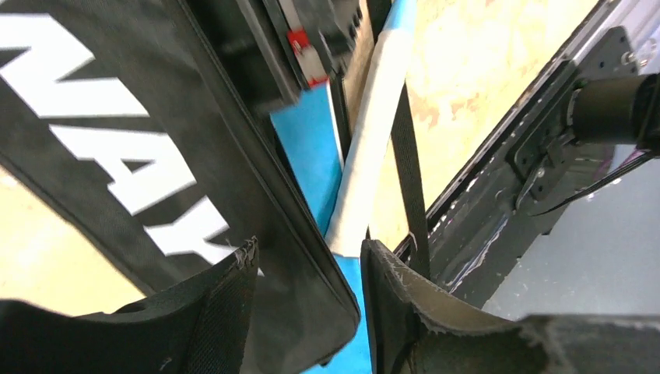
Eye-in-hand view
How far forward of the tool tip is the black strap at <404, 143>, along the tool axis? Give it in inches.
5.1 inches.
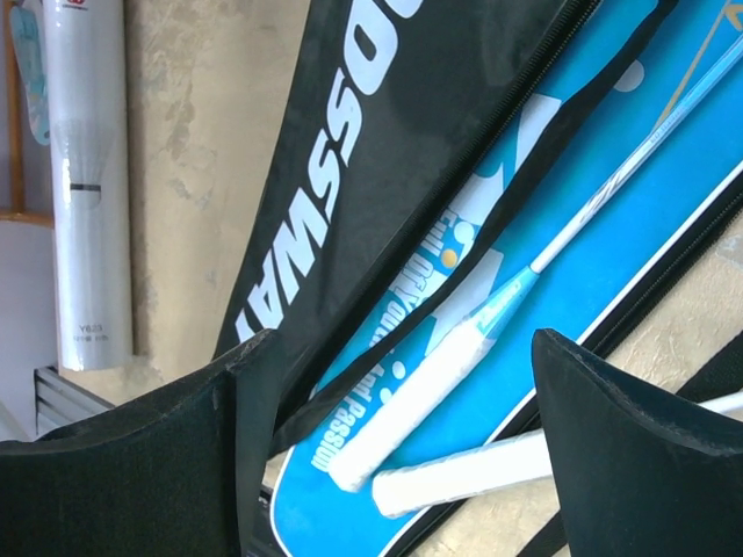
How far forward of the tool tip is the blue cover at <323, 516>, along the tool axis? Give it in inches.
0.8 inches.
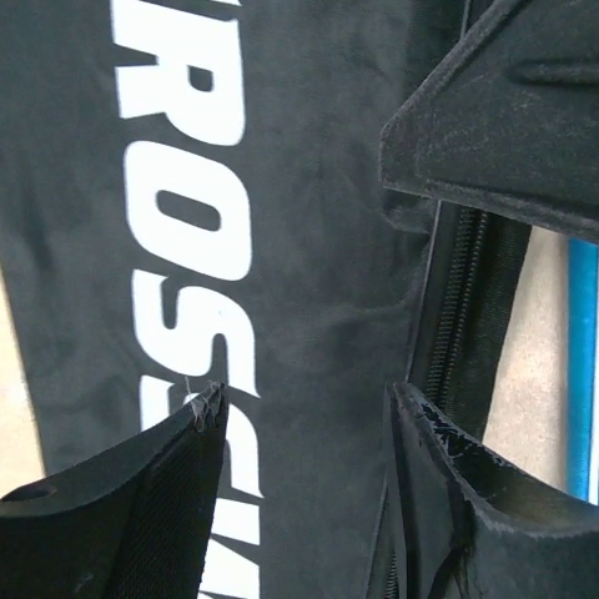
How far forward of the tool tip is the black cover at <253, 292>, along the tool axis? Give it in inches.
2.0 inches.
